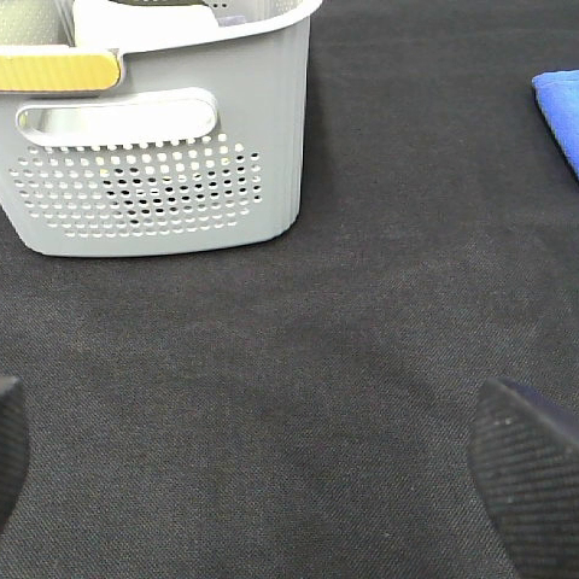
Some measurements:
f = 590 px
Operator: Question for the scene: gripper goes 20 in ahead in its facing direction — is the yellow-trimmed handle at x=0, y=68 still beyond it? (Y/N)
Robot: N
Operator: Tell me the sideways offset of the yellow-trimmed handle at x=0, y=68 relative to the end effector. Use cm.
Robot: 13.4 cm to the left, more or less.
